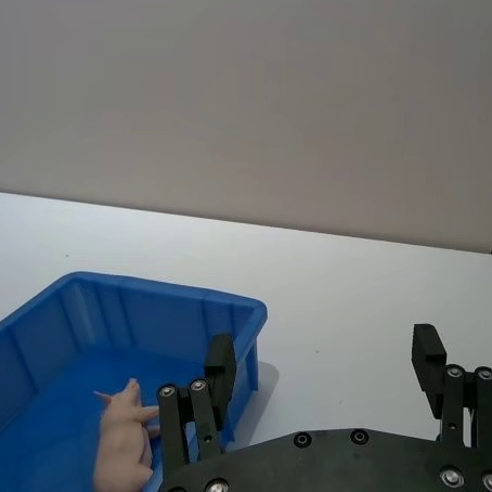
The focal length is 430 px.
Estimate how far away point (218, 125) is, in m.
0.539
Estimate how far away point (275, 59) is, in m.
0.485
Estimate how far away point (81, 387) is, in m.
0.334
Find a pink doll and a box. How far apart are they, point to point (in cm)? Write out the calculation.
Pink doll: at (125, 444), depth: about 26.3 cm
Box: at (129, 297), depth: about 34.2 cm
Offset in the image plane: about 8.5 cm
Depth offset = 34.2 - 26.3 = 7.9 cm
Straight-line distance = sqrt(offset in the image plane^2 + depth offset^2) = sqrt(8.5^2 + 7.9^2) = 11.6 cm
